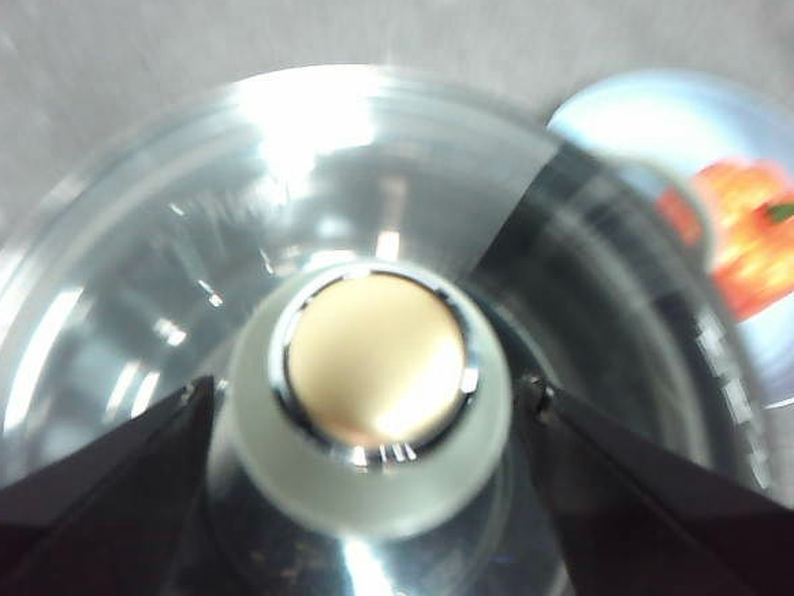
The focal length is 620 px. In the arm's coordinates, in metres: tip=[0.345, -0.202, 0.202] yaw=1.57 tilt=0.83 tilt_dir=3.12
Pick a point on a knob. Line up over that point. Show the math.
Knob: pixel (377, 377)
Where the gripper would land: (366, 394)
Gap right in the image ~ 0.002 m
Gap up in the image ~ 0.003 m
Image right, in the arm's axes = (cos(yaw), sin(yaw)) = (cos(1.57), sin(1.57)) = (0.001, 1.000)
Image up, in the arm's axes = (-sin(yaw), cos(yaw)) = (-1.000, 0.001)
Move = gap right * image right + gap up * image up = 0.002 * (0.001, 1.000) + 0.003 * (-1.000, 0.001) = (-0.003, 0.002) m
Goal = tip + move = (0.345, -0.202) + (-0.003, 0.002) = (0.342, -0.200) m
Length of the move = sqrt((-0.003)**2 + 0.002**2) = 0.004 m
Lined up before the move (within 0.02 m)? 0.004 < 0.02, so yes
